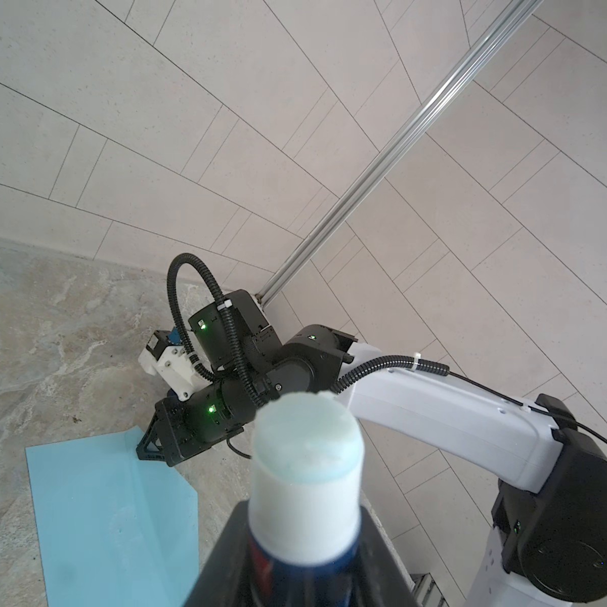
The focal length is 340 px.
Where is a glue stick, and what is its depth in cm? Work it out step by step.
Location: (285, 559)
Opposite edges: (250, 497), (358, 502)
Apparent span = sqrt((358 - 250)^2 + (502 - 497)^2) = 108 px
True span: about 2.2 cm
Depth = focal length * true span / apparent span = 340 * 2.2 / 108 = 6.9 cm
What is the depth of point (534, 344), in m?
0.641
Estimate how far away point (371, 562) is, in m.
0.070
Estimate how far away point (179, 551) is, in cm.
40.3
